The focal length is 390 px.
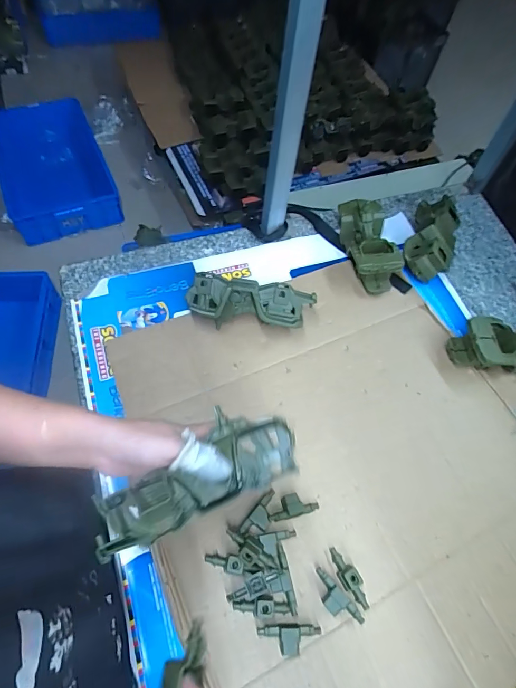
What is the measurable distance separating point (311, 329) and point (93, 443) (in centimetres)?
39.4

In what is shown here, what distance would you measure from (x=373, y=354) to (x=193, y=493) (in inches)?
14.54

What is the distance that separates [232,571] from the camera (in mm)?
440

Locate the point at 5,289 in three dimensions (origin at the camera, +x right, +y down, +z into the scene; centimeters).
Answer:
(-88.7, -19.2, 137.0)

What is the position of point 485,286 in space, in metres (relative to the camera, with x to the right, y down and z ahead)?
(0.408, -0.103, 0.702)

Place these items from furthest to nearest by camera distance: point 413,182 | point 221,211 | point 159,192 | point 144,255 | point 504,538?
point 159,192
point 221,211
point 413,182
point 144,255
point 504,538

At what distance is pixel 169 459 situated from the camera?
1.037ft

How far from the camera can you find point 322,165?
1591 mm

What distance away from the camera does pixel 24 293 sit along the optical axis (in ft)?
4.54

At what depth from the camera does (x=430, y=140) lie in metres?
1.63

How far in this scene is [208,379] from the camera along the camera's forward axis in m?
0.57

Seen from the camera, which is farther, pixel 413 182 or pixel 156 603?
pixel 413 182

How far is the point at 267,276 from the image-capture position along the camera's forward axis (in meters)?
0.68

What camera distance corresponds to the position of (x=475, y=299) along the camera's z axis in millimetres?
687

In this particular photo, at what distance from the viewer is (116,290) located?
2.134ft

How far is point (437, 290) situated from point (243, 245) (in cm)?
35.0

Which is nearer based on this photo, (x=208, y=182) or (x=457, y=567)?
(x=457, y=567)

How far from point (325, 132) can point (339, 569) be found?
152.8cm

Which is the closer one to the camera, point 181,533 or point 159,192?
point 181,533

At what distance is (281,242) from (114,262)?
0.968 feet

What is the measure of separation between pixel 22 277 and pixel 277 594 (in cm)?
131.8

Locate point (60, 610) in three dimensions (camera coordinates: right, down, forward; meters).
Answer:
(-0.132, 0.178, 0.261)

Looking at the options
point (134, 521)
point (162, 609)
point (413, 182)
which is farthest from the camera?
point (413, 182)
